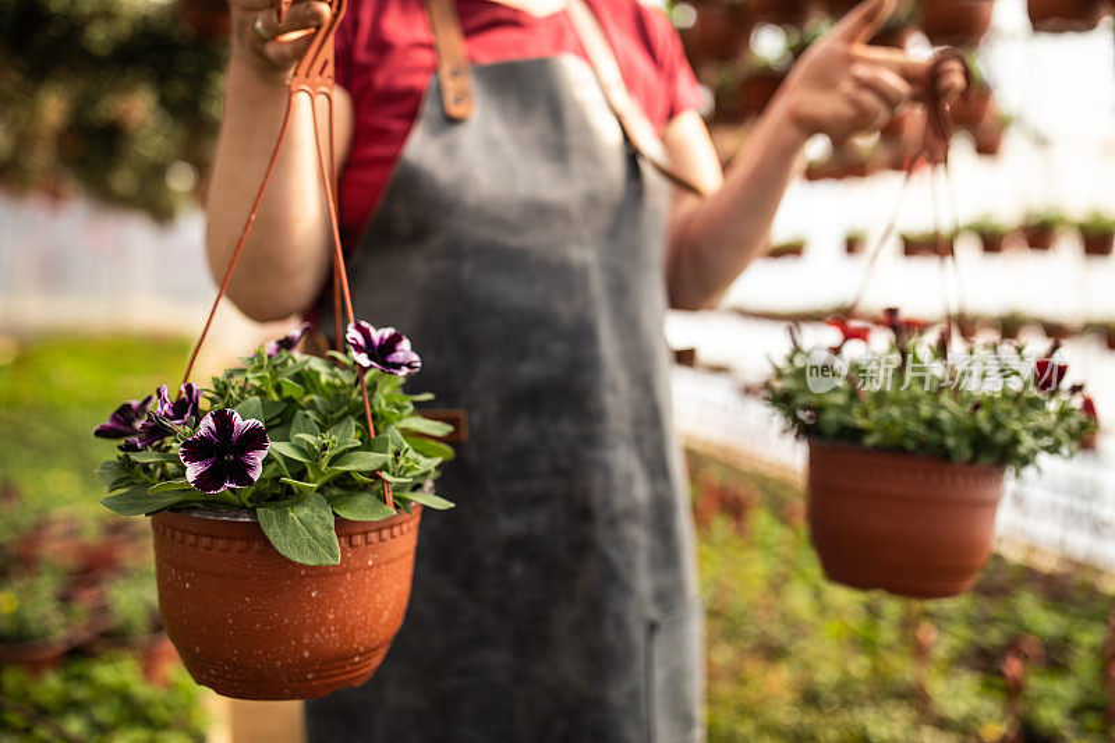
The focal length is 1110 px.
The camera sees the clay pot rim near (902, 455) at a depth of 1073 millimeters.
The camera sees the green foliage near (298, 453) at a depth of 775 millimeters.
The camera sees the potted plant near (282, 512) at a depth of 751 millimeters.
